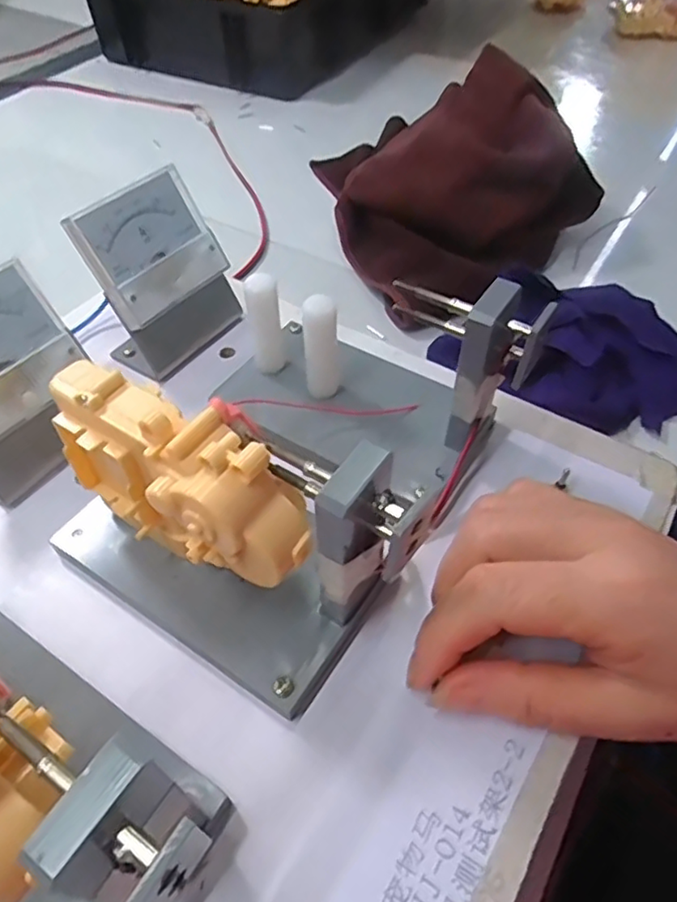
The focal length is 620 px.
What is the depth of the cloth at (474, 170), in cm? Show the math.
Endpoints: (348, 263), (564, 120)
Physical span ≈ 21.0 cm
Apparent span = √((564 − 348)² + (263 − 120)²) = 259 px
Depth = focal length × physical span ÷ apparent span = 620 × 21.0 ÷ 259 = 50.3 cm
